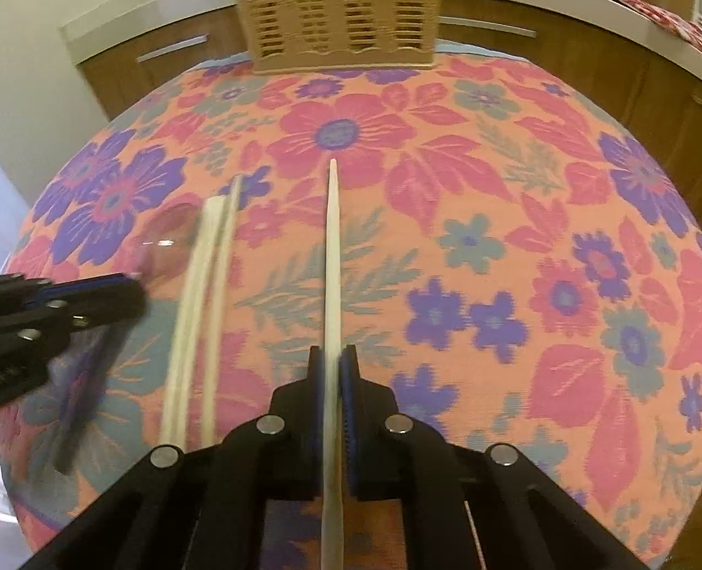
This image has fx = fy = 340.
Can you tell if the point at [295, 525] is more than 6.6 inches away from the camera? no
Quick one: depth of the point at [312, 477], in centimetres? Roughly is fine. 7 centimetres
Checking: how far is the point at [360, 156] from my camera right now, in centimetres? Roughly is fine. 20 centimetres
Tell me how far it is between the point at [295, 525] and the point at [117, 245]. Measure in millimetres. 189 millimetres
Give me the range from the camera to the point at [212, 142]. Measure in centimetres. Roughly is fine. 22 centimetres
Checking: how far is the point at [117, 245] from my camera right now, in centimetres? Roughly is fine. 18 centimetres
